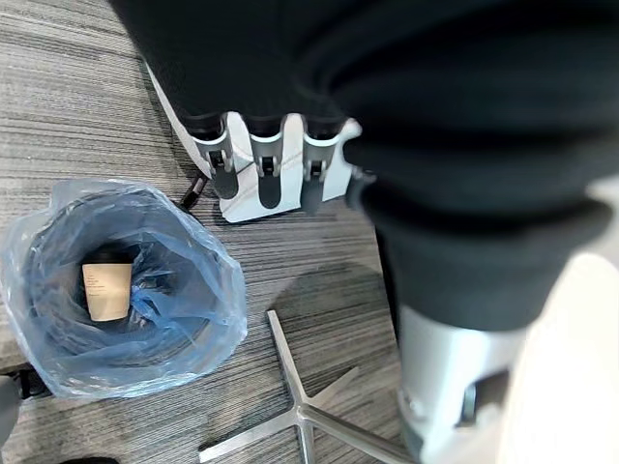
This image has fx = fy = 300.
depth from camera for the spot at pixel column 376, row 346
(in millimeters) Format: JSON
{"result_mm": 898}
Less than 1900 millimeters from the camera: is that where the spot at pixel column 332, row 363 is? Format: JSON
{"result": true}
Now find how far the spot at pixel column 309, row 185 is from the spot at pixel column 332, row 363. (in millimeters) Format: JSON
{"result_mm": 723}
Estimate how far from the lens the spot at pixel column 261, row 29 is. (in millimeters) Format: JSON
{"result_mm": 62}
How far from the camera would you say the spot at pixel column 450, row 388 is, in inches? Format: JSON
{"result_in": 3.8}
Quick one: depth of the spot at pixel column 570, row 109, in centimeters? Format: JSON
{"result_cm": 4.4}
